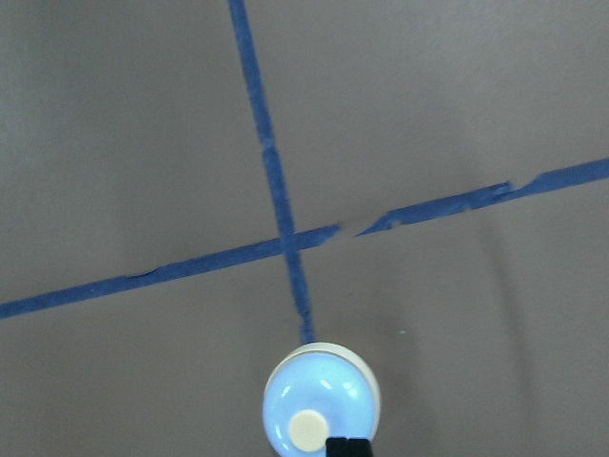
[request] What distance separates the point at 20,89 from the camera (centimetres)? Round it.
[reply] 30 centimeters
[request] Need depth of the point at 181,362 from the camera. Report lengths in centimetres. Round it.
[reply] 27 centimeters
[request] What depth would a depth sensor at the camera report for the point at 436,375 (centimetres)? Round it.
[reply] 24 centimeters
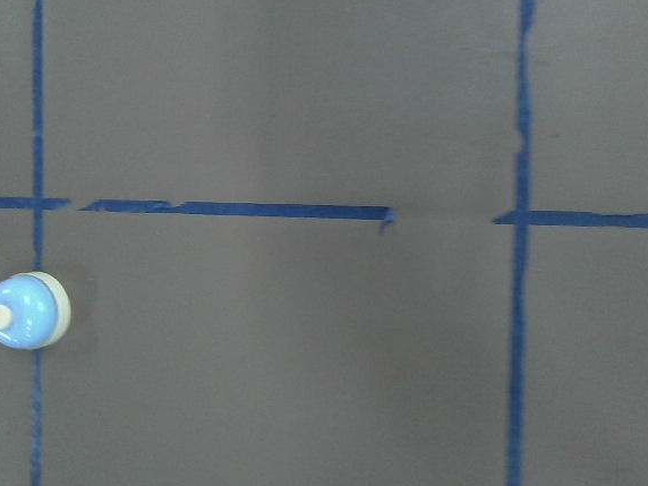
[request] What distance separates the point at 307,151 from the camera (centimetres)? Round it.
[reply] 40 centimeters
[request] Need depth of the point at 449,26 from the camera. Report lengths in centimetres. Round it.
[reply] 38 centimeters
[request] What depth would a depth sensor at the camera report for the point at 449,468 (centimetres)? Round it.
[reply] 38 centimeters
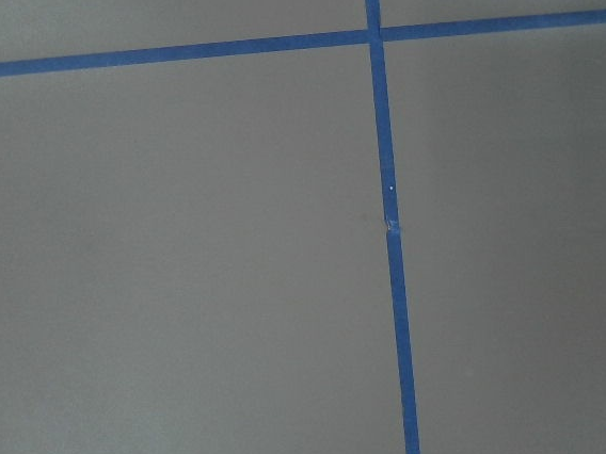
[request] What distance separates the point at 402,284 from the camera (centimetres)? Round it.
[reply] 35 centimeters
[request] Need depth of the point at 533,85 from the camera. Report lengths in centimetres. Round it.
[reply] 35 centimeters
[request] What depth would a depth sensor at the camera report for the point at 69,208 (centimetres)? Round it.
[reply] 35 centimeters
